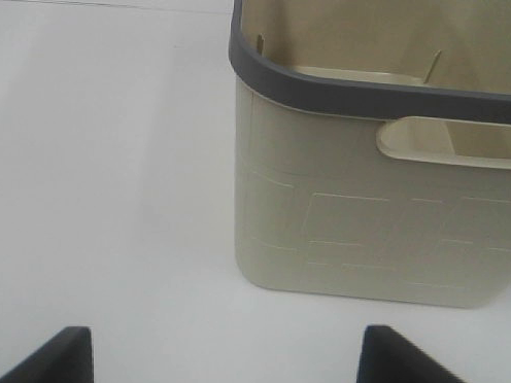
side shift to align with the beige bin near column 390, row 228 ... 10.8 cm to the right
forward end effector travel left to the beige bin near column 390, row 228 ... 20.1 cm
